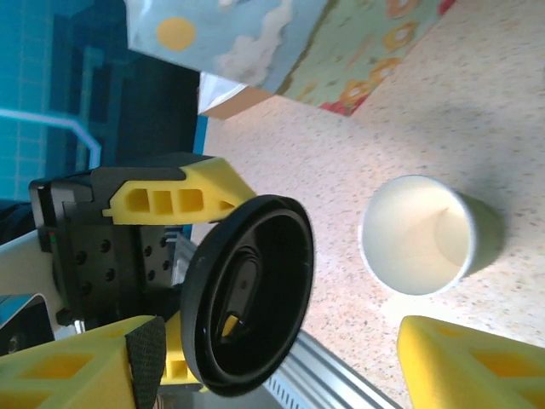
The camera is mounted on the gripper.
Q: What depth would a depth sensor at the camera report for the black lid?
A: 6.3 inches
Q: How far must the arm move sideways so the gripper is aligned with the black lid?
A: 0.5 inches to the left
